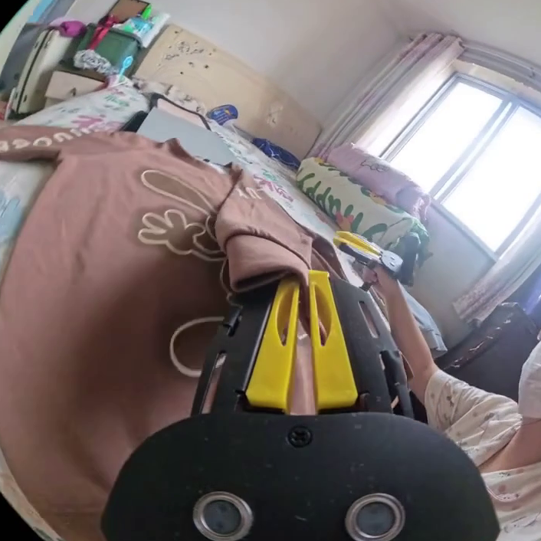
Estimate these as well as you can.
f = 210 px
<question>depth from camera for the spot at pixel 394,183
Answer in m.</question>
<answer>1.45 m</answer>
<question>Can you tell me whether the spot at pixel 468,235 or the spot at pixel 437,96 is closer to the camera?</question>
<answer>The spot at pixel 468,235</answer>
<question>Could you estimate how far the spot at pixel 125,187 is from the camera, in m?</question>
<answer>0.41 m</answer>
